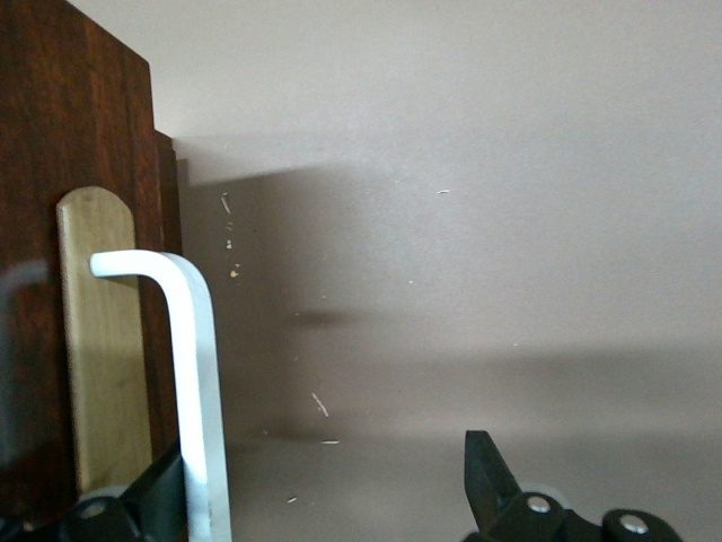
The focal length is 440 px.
Query: Give the pixel coordinates of a white handle. (Use "n/a" if it's out of view.)
Result: x=185, y=373
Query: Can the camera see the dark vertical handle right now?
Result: No
